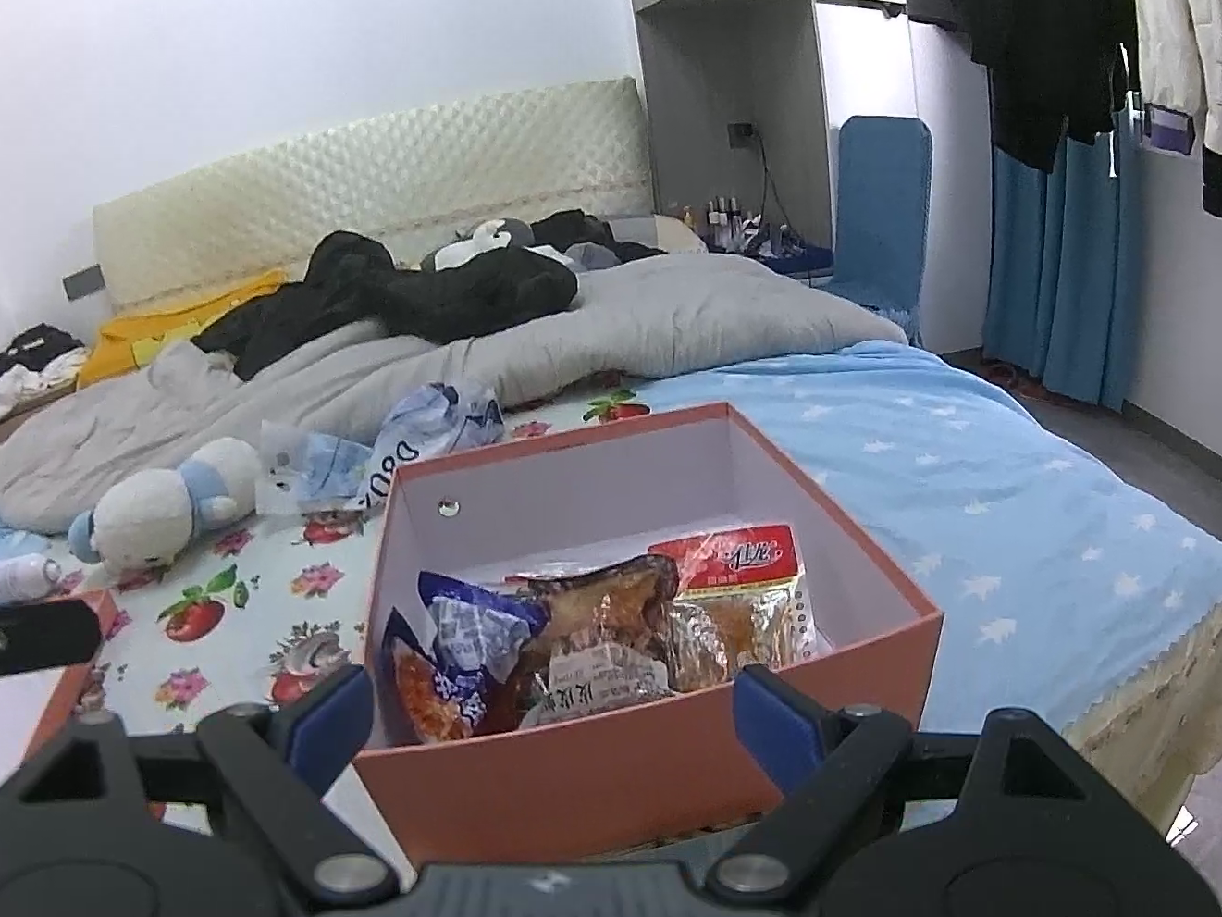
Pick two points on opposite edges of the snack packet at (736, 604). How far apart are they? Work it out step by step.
Physical size: about 9.0 cm
Edge pixels: (669, 618), (805, 590)
Size in the image = sqrt((805 - 669)^2 + (618 - 590)^2) = 139 px
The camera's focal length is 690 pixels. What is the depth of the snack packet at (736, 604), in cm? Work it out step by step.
Depth = focal length * physical size / size in the image = 690 * 9.0 / 139 = 44.7 cm
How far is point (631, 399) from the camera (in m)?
0.909
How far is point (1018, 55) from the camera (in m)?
0.843
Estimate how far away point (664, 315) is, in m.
0.954
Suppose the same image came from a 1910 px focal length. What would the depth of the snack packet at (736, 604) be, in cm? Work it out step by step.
Depth = focal length * physical size / size in the image = 1910 * 9.0 / 139 = 123.7 cm
